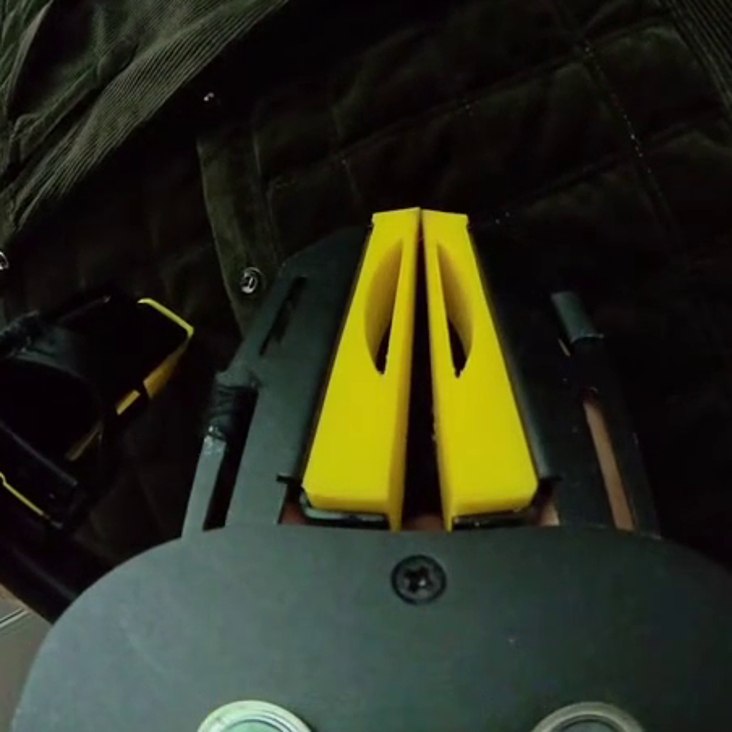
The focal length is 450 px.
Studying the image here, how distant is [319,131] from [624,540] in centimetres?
18.1

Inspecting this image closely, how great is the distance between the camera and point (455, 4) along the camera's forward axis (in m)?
0.15

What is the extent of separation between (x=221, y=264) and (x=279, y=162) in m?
0.05

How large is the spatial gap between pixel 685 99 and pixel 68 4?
1.245 feet

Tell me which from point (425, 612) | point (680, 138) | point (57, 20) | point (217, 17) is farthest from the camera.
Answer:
point (57, 20)

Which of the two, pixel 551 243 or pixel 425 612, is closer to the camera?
pixel 425 612

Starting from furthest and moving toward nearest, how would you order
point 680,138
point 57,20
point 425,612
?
point 57,20 → point 680,138 → point 425,612

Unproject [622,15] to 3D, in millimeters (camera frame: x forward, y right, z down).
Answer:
(126, 105, -140)

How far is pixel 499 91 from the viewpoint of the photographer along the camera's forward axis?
14.9 centimetres

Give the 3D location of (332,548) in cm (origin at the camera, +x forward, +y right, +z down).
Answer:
(5.7, -0.5, 2.3)

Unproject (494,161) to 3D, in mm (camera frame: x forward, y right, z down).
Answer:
(156, 49, -78)

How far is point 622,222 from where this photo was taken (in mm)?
145

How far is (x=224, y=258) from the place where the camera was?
7.66 inches

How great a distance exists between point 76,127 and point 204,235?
12.7 centimetres

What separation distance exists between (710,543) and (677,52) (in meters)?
0.21

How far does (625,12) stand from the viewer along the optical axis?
0.409 ft

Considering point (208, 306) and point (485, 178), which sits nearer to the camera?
point (485, 178)

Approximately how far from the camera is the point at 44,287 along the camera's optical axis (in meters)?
0.24

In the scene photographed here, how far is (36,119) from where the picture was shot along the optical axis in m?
0.23

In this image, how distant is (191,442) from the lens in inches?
8.85

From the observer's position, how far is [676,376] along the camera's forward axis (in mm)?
151

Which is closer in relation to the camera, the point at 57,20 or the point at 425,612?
the point at 425,612

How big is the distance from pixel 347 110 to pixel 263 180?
1.90 inches
